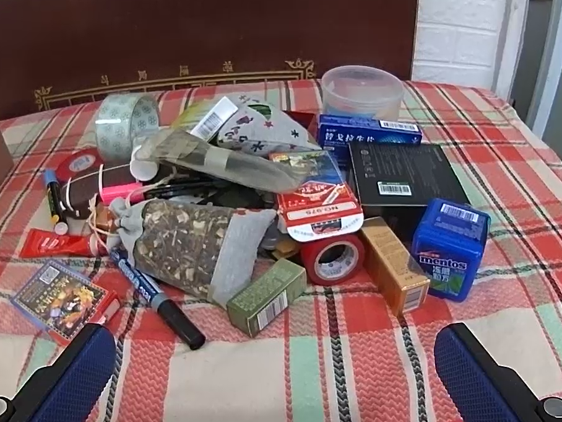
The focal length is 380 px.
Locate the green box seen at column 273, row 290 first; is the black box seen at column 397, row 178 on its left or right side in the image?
Right

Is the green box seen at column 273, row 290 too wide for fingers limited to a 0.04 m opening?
No

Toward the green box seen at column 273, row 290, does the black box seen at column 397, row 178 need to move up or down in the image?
Down

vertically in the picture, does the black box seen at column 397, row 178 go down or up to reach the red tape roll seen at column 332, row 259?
Down

